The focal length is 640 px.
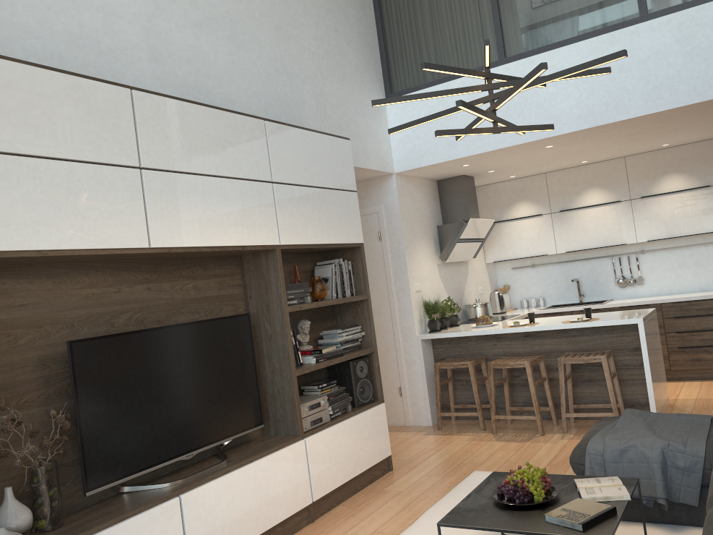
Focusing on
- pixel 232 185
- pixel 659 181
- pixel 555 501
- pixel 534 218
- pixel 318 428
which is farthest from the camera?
pixel 534 218

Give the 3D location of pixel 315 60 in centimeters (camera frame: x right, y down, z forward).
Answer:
(-33, -167, 516)

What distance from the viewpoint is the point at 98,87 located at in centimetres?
293

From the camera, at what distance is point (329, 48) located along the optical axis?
536cm

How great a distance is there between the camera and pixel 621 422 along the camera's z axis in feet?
11.6

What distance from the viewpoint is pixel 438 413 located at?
578 cm

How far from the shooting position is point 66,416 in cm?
289

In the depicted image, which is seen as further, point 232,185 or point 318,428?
point 318,428

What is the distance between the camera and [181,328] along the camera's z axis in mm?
3429

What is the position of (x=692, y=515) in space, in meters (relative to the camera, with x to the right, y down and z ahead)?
(1.63, 1.20, 3.12)

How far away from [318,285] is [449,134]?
1860 mm

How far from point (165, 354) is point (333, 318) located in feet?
5.83

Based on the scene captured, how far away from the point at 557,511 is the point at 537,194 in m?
5.35

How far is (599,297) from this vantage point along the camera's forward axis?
293 inches

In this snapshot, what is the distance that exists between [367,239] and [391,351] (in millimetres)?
1105

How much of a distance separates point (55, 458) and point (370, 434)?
2.20 meters

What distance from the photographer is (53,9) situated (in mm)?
3182

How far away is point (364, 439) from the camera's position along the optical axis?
4440 mm

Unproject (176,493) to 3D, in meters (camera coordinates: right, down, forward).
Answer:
(-0.85, 1.07, 3.04)

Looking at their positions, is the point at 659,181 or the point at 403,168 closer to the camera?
the point at 403,168

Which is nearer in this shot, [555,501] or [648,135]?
[555,501]

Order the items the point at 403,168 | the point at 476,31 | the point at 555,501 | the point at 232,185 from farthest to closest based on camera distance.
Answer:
1. the point at 403,168
2. the point at 476,31
3. the point at 232,185
4. the point at 555,501

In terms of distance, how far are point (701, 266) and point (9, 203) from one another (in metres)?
6.71
